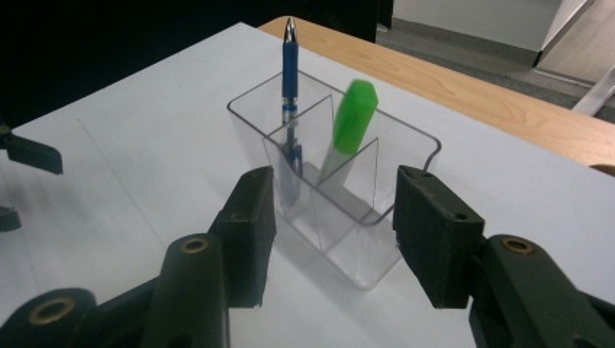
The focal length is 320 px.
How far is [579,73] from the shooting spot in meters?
1.33

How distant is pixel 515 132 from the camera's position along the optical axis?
328 millimetres

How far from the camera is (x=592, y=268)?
0.21 m

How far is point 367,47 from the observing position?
0.48m

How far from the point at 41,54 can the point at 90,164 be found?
0.61 metres

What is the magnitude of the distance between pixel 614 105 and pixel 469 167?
1388mm

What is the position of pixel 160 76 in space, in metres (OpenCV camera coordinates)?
(-0.213, -0.142, 0.456)

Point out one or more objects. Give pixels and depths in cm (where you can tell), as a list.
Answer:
- green-capped marker [351, 123]
- blue pen [290, 87]: 22.7 cm

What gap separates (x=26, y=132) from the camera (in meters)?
0.40

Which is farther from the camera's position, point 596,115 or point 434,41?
point 434,41

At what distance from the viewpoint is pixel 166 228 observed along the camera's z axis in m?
0.28

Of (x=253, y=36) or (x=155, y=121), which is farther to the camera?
(x=253, y=36)

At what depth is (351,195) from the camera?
0.27 m

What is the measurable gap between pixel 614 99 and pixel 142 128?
162.2 cm

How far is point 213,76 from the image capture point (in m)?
0.44

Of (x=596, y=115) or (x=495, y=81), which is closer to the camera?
(x=596, y=115)

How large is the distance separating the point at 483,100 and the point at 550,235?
0.632 ft

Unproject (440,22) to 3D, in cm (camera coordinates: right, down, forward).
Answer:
(69.2, -78.5, 162.7)
